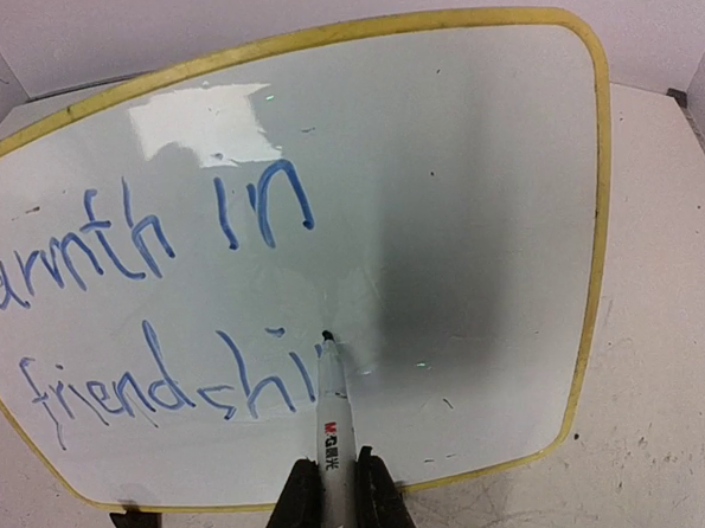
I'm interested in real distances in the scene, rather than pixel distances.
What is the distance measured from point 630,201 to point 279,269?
32.7 cm

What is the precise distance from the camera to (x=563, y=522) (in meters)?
0.190

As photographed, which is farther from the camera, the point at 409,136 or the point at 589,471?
the point at 589,471

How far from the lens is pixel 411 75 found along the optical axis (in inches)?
4.29

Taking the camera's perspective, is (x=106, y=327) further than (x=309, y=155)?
Yes

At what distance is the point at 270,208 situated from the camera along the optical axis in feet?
0.406

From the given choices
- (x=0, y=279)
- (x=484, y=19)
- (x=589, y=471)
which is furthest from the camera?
(x=589, y=471)

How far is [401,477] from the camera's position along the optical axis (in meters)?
0.190

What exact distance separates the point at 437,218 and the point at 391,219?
0.015 m

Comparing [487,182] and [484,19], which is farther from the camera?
[487,182]

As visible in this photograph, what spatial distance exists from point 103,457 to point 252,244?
0.154 metres

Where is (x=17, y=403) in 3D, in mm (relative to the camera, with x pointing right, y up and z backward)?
(-174, -72, -154)

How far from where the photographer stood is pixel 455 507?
205mm

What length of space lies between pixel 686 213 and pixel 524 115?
0.312 metres

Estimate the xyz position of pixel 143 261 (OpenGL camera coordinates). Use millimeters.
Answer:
(-71, 1, -128)

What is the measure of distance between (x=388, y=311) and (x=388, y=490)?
0.076m

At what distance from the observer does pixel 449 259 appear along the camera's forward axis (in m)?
0.137

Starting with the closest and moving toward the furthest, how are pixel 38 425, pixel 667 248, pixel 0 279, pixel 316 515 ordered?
pixel 316 515, pixel 0 279, pixel 38 425, pixel 667 248

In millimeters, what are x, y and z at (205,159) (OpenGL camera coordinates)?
(-44, 32, -115)

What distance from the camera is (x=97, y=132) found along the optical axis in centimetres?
10.7

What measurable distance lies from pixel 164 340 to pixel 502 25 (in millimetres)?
159

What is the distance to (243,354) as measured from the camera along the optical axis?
0.147m

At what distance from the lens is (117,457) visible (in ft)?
0.566
